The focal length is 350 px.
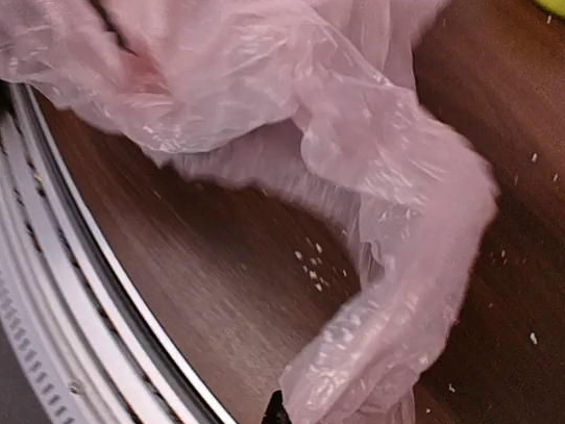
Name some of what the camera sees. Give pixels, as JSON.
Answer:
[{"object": "bag", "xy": [295, 105]}]

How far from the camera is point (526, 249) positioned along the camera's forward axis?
194 mm

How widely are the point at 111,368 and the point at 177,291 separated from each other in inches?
3.31

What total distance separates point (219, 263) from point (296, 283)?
2.07 inches

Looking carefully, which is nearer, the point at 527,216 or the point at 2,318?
the point at 527,216

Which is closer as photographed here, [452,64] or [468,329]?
[468,329]

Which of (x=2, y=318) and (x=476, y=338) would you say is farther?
(x=2, y=318)

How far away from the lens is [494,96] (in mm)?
220

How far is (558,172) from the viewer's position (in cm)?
19.9

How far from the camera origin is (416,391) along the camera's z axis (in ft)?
0.618

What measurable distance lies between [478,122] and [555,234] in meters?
0.096

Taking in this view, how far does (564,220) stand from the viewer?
7.54 inches

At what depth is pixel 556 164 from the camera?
20.0 centimetres

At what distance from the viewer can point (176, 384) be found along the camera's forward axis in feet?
0.704

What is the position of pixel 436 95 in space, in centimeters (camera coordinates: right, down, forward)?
(11.0, -8.4, 22.8)

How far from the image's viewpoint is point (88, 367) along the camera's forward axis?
0.742ft

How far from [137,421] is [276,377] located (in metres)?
0.114

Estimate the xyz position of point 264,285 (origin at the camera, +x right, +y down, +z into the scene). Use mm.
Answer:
(-12, 47, 220)
